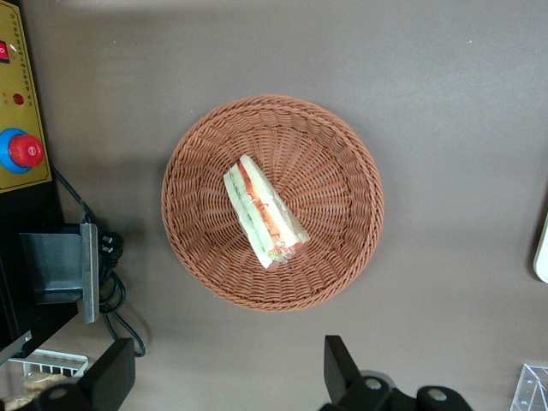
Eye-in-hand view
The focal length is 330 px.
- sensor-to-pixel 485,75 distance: 42.2 cm
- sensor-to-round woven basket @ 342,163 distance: 44.8 cm
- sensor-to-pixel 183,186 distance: 46.1 cm
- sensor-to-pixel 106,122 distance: 48.4 cm
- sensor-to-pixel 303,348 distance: 55.0 cm
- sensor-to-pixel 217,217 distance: 49.0 cm
